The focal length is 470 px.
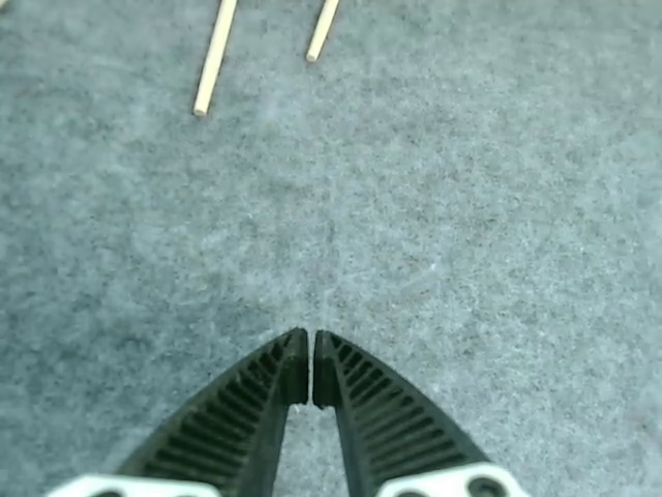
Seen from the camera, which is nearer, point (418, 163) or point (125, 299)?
point (125, 299)

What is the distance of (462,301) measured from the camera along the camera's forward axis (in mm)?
190

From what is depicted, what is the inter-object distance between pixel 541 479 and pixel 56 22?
0.276 meters

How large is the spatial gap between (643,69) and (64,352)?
318 millimetres

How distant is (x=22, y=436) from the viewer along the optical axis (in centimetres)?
14.4

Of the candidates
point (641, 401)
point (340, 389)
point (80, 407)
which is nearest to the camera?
point (340, 389)

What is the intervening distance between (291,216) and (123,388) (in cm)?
8.6

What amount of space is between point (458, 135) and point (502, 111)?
0.030 meters

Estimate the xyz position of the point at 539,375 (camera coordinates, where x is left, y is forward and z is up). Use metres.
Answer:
(-0.076, 0.184, -0.050)

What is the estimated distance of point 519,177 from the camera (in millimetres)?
220

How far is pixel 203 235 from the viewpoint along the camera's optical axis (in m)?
0.181

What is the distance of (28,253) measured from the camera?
0.168 metres

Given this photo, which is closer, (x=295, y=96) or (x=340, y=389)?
(x=340, y=389)

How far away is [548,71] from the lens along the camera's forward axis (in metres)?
0.251

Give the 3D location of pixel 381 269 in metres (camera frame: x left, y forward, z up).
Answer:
(-0.014, 0.189, -0.009)

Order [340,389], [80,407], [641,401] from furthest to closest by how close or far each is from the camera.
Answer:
[641,401] > [80,407] > [340,389]

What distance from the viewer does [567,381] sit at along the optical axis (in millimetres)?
185

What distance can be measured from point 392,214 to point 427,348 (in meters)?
0.058

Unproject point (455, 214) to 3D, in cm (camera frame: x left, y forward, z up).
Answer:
(-4.8, 20.6, 1.5)

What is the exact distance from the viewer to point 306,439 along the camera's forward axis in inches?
6.26

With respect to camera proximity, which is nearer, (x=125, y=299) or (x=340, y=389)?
(x=340, y=389)

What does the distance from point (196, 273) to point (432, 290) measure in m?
0.093

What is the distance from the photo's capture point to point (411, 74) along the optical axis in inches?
9.21
